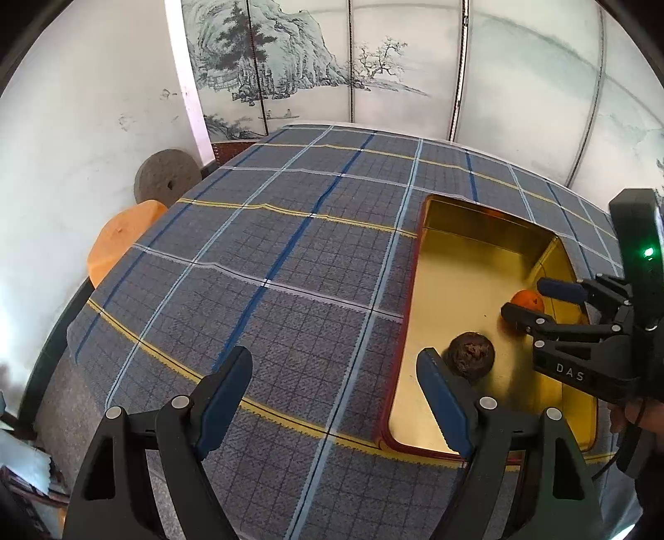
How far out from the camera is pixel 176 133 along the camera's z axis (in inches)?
46.17

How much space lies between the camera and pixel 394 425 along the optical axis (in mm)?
153

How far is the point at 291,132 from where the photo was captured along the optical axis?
20.01 inches

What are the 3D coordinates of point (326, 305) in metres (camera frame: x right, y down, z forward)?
(-0.005, 0.022, 0.221)

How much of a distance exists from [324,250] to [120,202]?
1.443 metres

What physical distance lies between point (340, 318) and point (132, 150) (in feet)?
5.053

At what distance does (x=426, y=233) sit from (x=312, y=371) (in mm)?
190

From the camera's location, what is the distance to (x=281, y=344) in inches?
7.83

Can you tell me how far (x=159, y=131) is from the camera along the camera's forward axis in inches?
41.73

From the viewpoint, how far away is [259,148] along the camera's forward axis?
0.459 meters

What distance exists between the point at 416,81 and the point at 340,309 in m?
0.903

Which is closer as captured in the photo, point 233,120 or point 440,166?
point 440,166

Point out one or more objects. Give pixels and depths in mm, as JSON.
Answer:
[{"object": "orange stool", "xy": [118, 239], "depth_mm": 560}, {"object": "grey stone disc", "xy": [166, 177], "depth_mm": 1158}, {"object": "brown fruit", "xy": [472, 354], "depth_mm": 158}]

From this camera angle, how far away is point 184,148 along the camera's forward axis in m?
1.272

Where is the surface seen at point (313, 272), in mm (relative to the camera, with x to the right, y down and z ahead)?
(-19, -8, 245)

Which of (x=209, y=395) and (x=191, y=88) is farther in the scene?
(x=191, y=88)

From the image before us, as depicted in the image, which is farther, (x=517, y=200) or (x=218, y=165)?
(x=218, y=165)

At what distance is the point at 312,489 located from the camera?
0.418 feet
